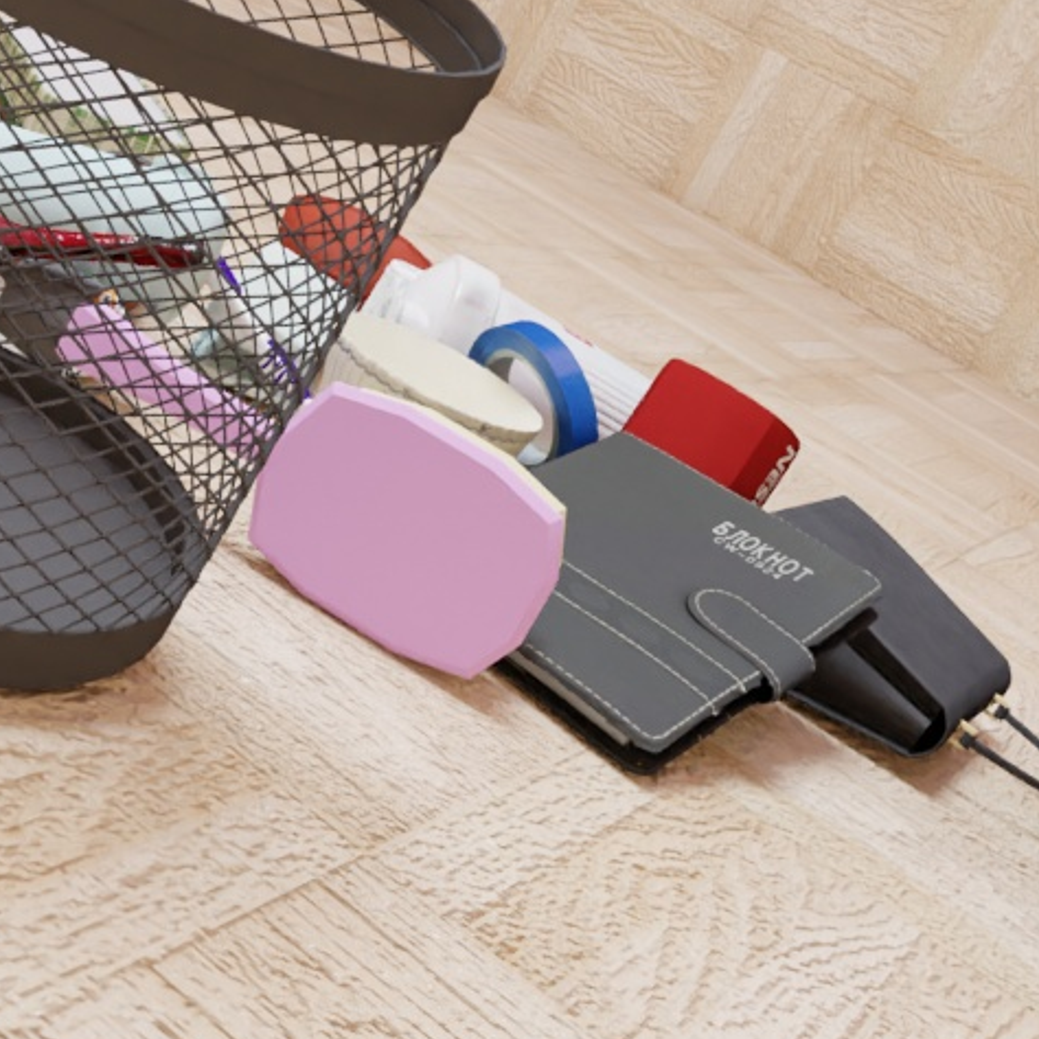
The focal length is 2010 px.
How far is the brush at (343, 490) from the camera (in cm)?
83.0
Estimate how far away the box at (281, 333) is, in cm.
110.8
